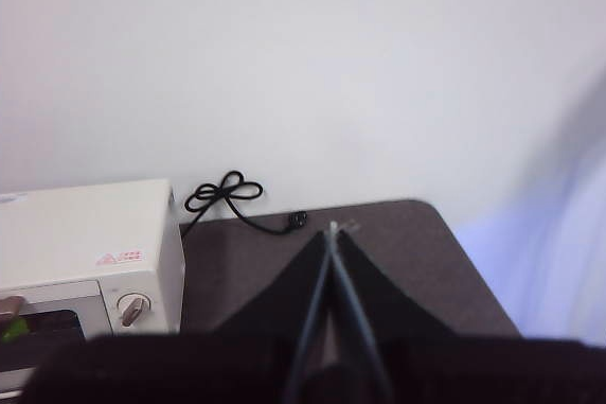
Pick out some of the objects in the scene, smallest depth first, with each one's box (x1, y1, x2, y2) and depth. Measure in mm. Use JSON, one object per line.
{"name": "green object", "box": [1, 317, 30, 342], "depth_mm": 557}
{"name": "black power cord", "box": [181, 171, 307, 239], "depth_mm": 912}

